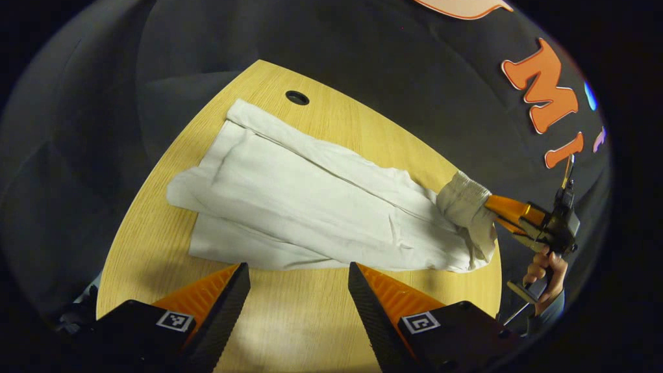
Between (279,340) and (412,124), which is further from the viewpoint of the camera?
(412,124)

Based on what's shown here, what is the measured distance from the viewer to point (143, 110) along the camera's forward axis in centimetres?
26.3

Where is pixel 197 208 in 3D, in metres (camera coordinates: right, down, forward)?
(-0.151, 0.029, 0.200)

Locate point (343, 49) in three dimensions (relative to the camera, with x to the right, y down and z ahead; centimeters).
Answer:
(4.2, -34.2, 36.6)

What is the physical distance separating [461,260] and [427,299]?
1.468ft

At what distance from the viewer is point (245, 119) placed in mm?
292

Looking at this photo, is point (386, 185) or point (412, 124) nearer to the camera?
point (386, 185)

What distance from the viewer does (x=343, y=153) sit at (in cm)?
39.0

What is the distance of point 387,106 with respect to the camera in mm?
525

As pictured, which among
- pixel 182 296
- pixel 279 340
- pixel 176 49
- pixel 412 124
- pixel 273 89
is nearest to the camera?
pixel 182 296

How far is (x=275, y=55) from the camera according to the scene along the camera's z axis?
1.269 ft

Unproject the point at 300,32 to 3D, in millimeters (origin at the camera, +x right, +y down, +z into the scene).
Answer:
(-46, -370, 323)

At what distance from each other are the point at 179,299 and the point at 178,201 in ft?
0.517

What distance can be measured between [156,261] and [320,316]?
0.200 meters

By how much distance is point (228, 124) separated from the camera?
11.38 inches

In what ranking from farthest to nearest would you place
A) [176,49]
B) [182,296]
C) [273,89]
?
[273,89] > [176,49] > [182,296]

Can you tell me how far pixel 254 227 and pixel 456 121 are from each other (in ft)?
2.049

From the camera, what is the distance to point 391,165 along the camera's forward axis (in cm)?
47.7

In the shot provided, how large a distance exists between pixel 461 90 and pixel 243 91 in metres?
0.533

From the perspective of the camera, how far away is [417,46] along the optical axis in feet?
1.089

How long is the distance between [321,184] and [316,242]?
0.103 meters

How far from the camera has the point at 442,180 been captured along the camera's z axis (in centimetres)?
61.5
